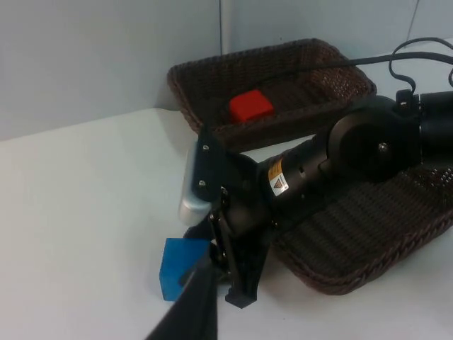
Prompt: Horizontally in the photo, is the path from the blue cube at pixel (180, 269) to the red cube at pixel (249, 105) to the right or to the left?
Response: right

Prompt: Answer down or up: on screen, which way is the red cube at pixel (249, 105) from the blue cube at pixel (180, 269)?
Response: up

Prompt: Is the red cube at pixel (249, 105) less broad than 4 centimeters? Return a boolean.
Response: false

